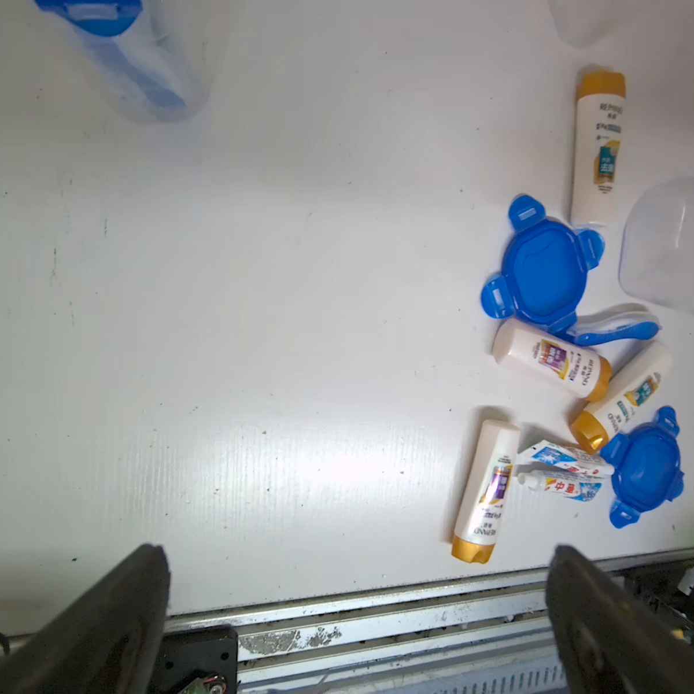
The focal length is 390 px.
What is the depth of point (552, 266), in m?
0.347
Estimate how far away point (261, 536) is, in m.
0.310
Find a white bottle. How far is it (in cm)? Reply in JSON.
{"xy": [495, 451], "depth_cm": 33.5}
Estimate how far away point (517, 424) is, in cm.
36.5
